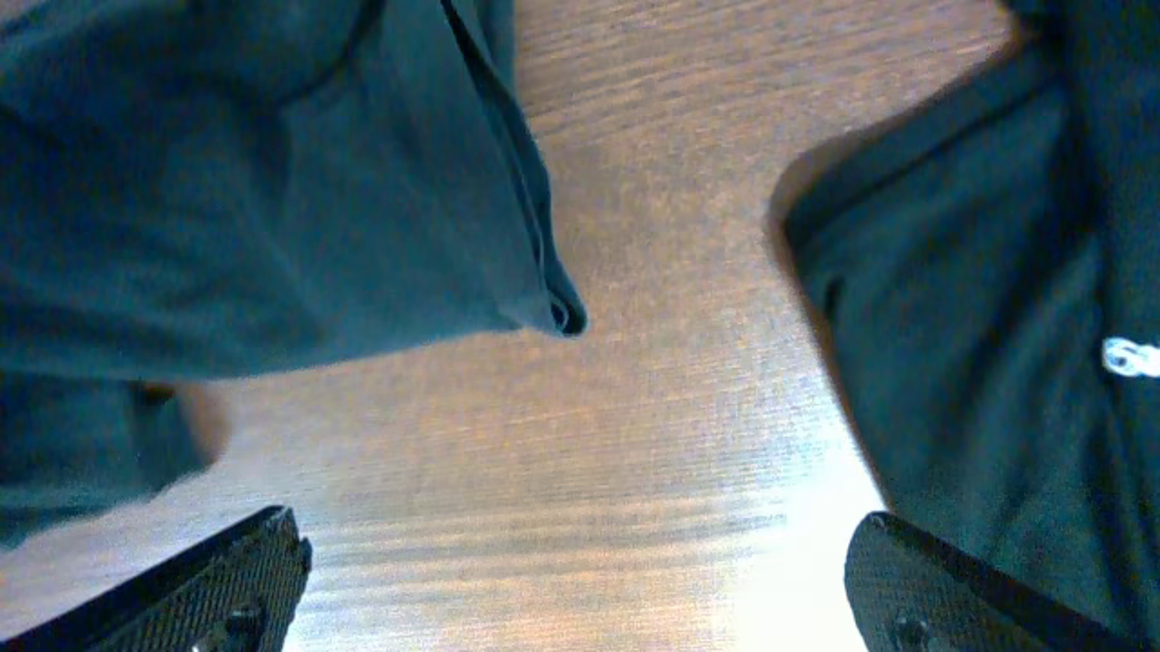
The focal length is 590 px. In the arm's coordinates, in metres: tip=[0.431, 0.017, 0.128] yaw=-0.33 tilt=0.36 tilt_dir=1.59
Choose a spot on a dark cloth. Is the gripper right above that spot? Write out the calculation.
Dark cloth: pixel (276, 201)
Going straight down, the gripper lands at: (620, 383)
Gap right in the picture: about -0.127 m
Gap up in the picture: about 0.068 m
Picture right, in the arm's axes = (cos(yaw), sin(yaw)) = (cos(-0.33), sin(-0.33)) = (0.946, -0.324)
Picture up, in the arm's axes = (-sin(yaw), cos(yaw)) = (0.324, 0.946)
Move = gap right * picture right + gap up * picture up = -0.127 * (0.946, -0.324) + 0.068 * (0.324, 0.946) = (-0.098, 0.105) m
Target = tip + move = (0.431, 0.017) + (-0.098, 0.105) = (0.333, 0.122) m
Distance to move = sqrt((-0.098)^2 + 0.105^2) = 0.144 m
Lined up (within 0.02 m)? 0.144 >= 0.02, so no
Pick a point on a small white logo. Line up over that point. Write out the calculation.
Small white logo: pixel (1130, 359)
Going straight down, the gripper lands at: (620, 383)
Gap right in the picture: about 0.167 m
Gap up in the picture: about 0.016 m
Picture right, in the arm's axes = (cos(yaw), sin(yaw)) = (cos(-0.33), sin(-0.33)) = (0.946, -0.324)
Picture up, in the arm's axes = (-sin(yaw), cos(yaw)) = (0.324, 0.946)
Move = gap right * picture right + gap up * picture up = 0.167 * (0.946, -0.324) + 0.016 * (0.324, 0.946) = (0.163, -0.039) m
Target = tip + move = (0.431, 0.017) + (0.163, -0.039) = (0.594, -0.022) m
Distance to move = sqrt(0.163^2 + (-0.039)^2) = 0.168 m
Lined up already (within 0.02 m)? 0.168 >= 0.02, so no
